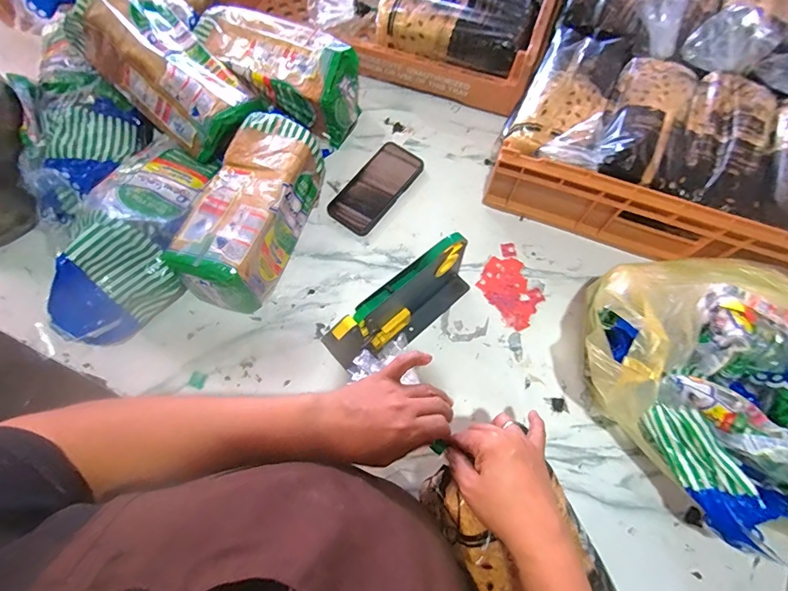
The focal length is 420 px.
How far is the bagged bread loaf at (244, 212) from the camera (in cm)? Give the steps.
Edges: (305, 128), (201, 300)
Actual size parallel to the image plane ≈ 29.3 cm
Size in the image = sqrt((305 - 201)^2 + (300 - 128)^2) = 201 px
Depth = focal length * actual size / size in the image = 420 * 29.3 / 201 = 61.2 cm
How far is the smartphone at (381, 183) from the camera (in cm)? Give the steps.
Edges: (407, 151), (342, 225)
Actual size parallel to the image plane ≈ 15.9 cm
Size in the image = sqrt((407 - 342)^2 + (225 - 151)^2) = 98 px
Depth = focal length * actual size / size in the image = 420 * 15.9 / 98 = 68.1 cm
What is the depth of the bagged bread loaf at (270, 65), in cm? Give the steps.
Edges: (206, 9), (357, 119)
Actual size parallel to the image plane ≈ 30.7 cm
Size in the image = sqrt((357 - 206)^2 + (119 - 9)^2) = 187 px
Depth = focal length * actual size / size in the image = 420 * 30.7 / 187 = 69.0 cm
